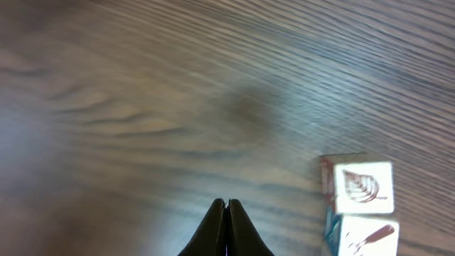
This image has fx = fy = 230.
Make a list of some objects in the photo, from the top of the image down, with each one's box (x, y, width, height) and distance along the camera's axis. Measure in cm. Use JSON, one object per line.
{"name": "white picture cube", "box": [321, 156, 74, 58], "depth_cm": 12.9}
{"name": "white picture cube", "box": [321, 215, 79, 41], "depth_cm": 13.1}

